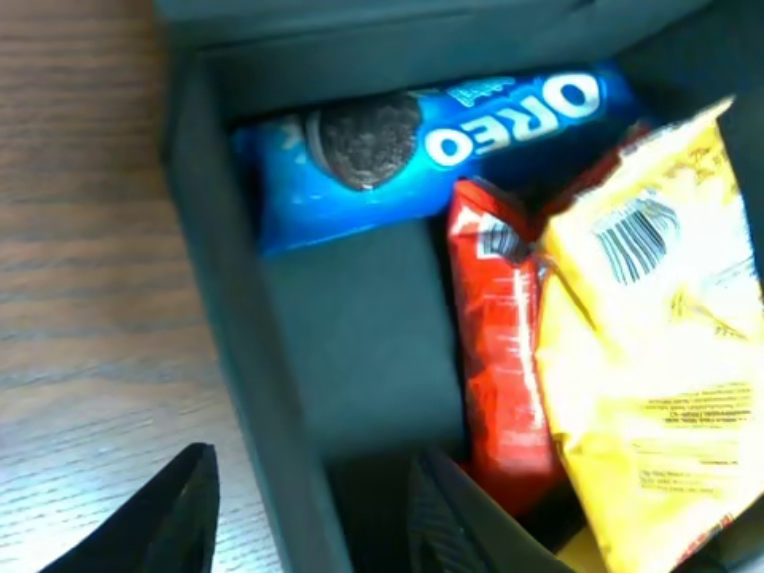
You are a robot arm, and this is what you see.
Which way must you shift to be aligned with the red packet @ [495, 350]: left or right?
Right
How far apart are the jaw tips and the yellow bag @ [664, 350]? I need it in inches.
Approximately 4.8 inches
Report the distance the blue Oreo packet @ [435, 136] lies ahead of the fingertips along the gripper's heading. I need it in inches.
Approximately 4.0 inches
